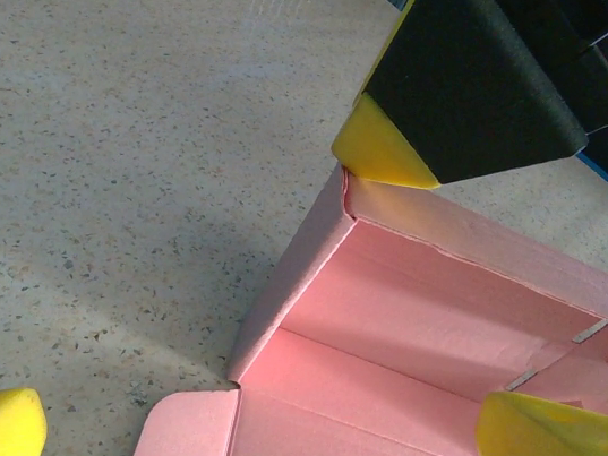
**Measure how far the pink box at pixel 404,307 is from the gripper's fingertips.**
Roughly 13.0 centimeters

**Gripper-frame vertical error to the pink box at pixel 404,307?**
Down by 4.2 centimeters

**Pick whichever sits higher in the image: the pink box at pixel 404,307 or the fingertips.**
The pink box at pixel 404,307

